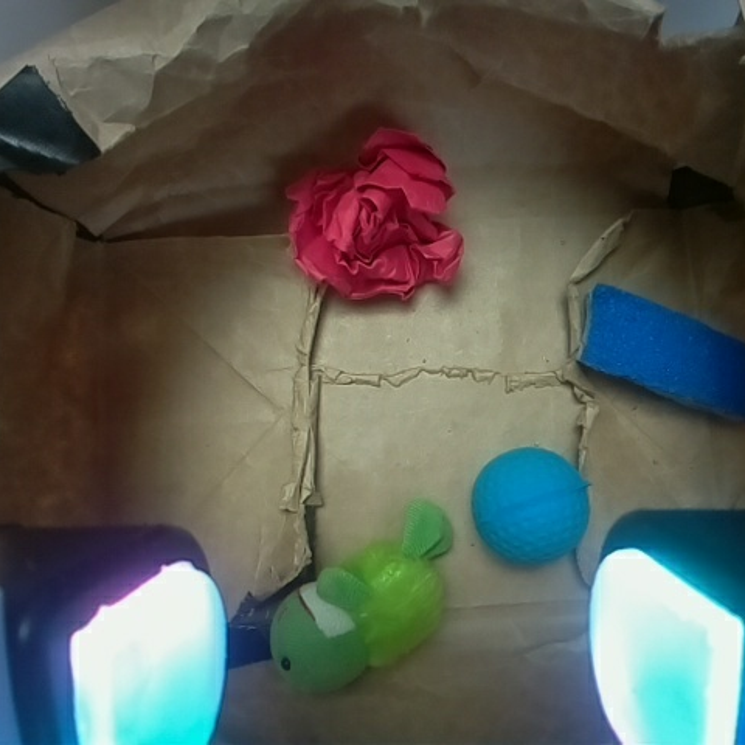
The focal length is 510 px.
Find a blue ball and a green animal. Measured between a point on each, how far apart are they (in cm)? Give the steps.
Blue ball: at (533, 503), depth ≈ 16.5 cm
Green animal: at (359, 616), depth ≈ 16.0 cm
Offset across the image ≈ 6.6 cm
Depth offset = 16.5 - 16.0 = 0.5 cm
Straight-line distance = sqrt(offset across the image^2 + depth offset^2) = sqrt(6.6^2 + 0.5^2) = 6.6 cm
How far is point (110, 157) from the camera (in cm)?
16.0
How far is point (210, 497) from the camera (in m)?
0.201
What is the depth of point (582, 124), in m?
0.181
